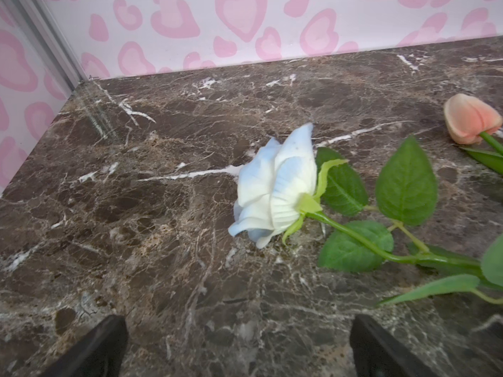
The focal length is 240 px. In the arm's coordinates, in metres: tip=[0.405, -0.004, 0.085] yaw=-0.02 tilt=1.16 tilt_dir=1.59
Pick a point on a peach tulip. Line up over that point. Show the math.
Peach tulip: at (471, 117)
Where the gripper would land: (245, 355)
Error right in the picture ≈ 0.201 m
Error up in the picture ≈ 0.156 m
Picture right, in the arm's axes = (cos(yaw), sin(yaw)) = (cos(-0.02), sin(-0.02)) = (1.000, -0.020)
Picture up, in the arm's axes = (-sin(yaw), cos(yaw)) = (0.020, 1.000)
Move = error right * picture right + error up * picture up = 0.201 * (1.000, -0.020) + 0.156 * (0.020, 1.000) = (0.204, 0.152) m
Goal = tip + move = (0.405, -0.004) + (0.204, 0.152) = (0.609, 0.148) m
Distance to move = sqrt(0.204^2 + 0.152^2) = 0.254 m
Lined up before the move (within 0.02 m)? 0.254 >= 0.02, so no
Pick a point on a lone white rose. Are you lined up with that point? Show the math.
Lone white rose: at (276, 186)
Where the gripper would land: (245, 355)
Error right in the picture ≈ 0.024 m
Error up in the picture ≈ 0.082 m
Picture right, in the arm's axes = (cos(yaw), sin(yaw)) = (cos(-0.02), sin(-0.02)) = (1.000, -0.020)
Picture up, in the arm's axes = (-sin(yaw), cos(yaw)) = (0.020, 1.000)
Move = error right * picture right + error up * picture up = 0.024 * (1.000, -0.020) + 0.082 * (0.020, 1.000) = (0.026, 0.082) m
Goal = tip + move = (0.405, -0.004) + (0.026, 0.082) = (0.431, 0.078) m
Distance to move = sqrt(0.026^2 + 0.082^2) = 0.086 m
Lined up (within 0.02 m)? 0.086 >= 0.02, so no
